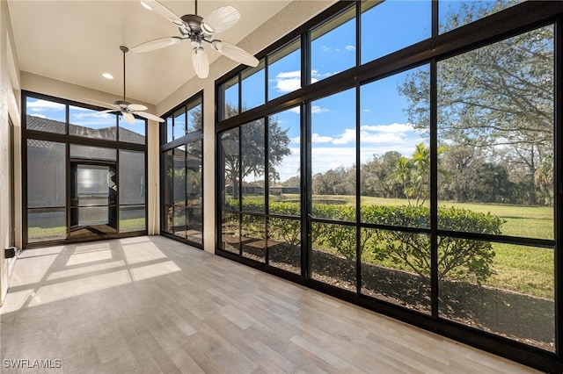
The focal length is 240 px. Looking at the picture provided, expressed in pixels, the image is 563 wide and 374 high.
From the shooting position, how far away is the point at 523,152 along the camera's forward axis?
189 cm

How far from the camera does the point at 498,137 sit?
200cm

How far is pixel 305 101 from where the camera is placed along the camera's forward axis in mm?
3279

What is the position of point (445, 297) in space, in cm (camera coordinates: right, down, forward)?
(154, 104, 222)

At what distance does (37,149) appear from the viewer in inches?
215

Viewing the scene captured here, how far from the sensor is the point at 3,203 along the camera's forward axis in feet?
9.68

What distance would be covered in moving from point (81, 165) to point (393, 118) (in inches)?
284

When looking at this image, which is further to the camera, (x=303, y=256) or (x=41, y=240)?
(x=41, y=240)

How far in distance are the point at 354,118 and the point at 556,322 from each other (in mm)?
2432

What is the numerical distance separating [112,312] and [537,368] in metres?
3.85

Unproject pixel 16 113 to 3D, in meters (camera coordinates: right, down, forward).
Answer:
(-5.33, -1.48, 4.75)

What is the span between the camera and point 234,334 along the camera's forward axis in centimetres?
215

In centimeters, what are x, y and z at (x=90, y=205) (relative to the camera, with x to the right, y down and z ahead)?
(-499, 49, 616)

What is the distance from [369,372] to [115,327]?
7.59ft

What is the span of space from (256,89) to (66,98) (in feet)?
16.9

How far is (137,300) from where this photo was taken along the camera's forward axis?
2.84 meters

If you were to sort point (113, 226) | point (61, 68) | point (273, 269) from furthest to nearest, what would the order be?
point (113, 226)
point (61, 68)
point (273, 269)

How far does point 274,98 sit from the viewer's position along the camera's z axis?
371 cm

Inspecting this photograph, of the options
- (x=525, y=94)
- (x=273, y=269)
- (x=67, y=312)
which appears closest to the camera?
(x=525, y=94)

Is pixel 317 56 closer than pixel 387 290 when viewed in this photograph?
No

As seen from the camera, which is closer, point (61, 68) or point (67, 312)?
point (67, 312)

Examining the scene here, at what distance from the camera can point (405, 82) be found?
2469mm

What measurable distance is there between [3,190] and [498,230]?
5.53 m
